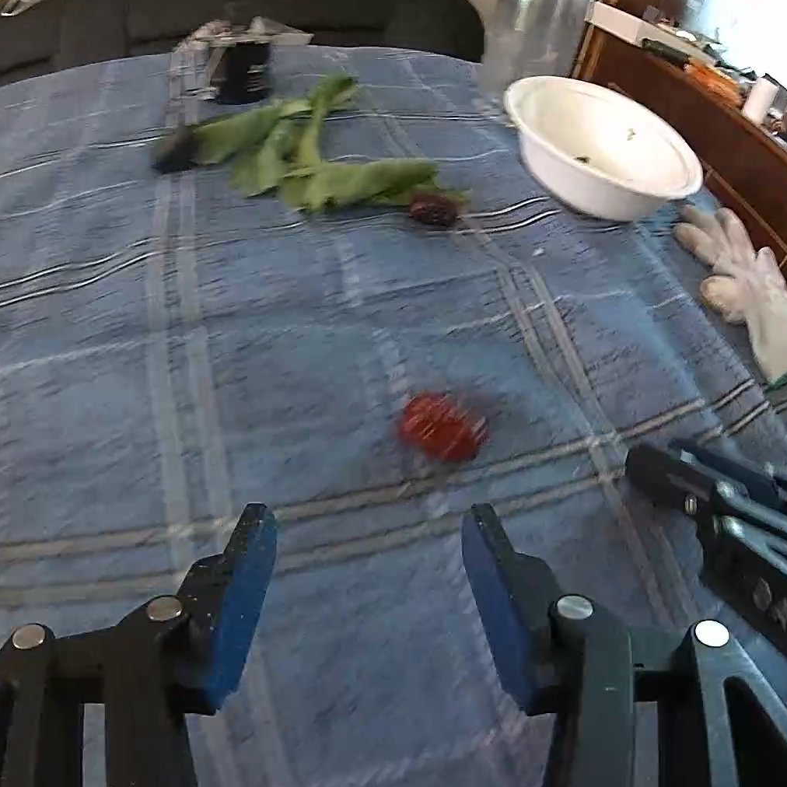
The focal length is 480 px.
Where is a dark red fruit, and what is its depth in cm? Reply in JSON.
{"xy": [434, 423], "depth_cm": 16.1}
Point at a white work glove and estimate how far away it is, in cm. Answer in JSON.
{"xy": [745, 289], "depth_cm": 23.3}
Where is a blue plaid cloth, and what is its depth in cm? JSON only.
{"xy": [62, 353], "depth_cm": 15.0}
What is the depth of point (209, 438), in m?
0.157
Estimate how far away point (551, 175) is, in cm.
27.4
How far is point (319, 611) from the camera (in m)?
0.132
